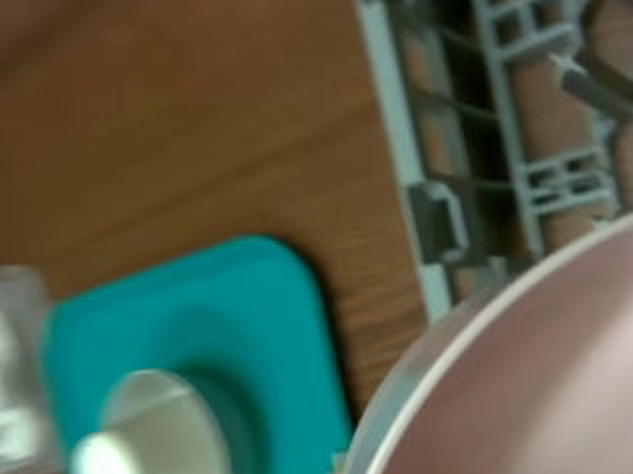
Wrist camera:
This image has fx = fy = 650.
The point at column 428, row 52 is 0.069 m above the work surface.
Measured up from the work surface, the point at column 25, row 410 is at 0.019 m.
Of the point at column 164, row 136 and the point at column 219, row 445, the point at column 219, row 445 is higher.
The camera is 0.304 m above the work surface.
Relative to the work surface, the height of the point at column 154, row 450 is 0.072 m.
